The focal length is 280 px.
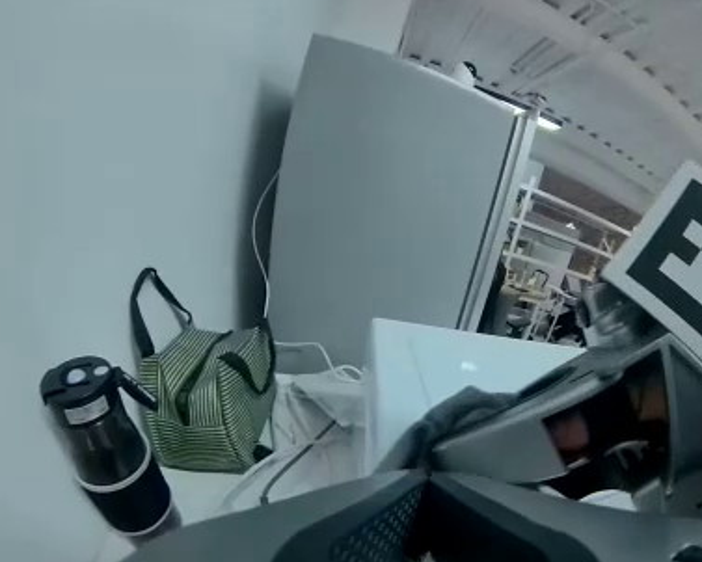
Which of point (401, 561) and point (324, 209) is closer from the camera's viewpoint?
point (401, 561)

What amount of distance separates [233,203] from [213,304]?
209 millimetres

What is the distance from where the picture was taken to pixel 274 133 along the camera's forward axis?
2.296 feet

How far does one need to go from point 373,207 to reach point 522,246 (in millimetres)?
3050

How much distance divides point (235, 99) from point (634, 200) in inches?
185.96

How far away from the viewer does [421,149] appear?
0.598 meters

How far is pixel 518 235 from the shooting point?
291.6cm

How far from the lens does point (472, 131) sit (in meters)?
0.581

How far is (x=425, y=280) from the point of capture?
2.192ft

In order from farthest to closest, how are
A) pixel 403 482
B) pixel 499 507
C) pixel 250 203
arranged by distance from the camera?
pixel 250 203 > pixel 403 482 > pixel 499 507

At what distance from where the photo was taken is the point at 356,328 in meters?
0.689

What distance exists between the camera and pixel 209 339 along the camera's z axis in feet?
1.256

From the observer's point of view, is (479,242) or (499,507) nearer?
(499,507)

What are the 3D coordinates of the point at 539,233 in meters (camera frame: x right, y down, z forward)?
(2.215, -0.645, 2.895)

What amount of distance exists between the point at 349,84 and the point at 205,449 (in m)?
0.689

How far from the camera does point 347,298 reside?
2.210ft

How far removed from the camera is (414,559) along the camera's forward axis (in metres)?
0.074

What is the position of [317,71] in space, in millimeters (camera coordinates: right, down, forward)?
(-92, -439, 551)

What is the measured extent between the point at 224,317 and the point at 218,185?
28.2cm

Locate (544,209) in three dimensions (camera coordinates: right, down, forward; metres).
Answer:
(2.369, -0.994, 2.982)

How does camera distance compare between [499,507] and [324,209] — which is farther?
[324,209]

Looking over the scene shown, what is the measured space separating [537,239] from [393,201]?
3127mm

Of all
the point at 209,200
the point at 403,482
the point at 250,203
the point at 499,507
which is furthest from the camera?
the point at 250,203
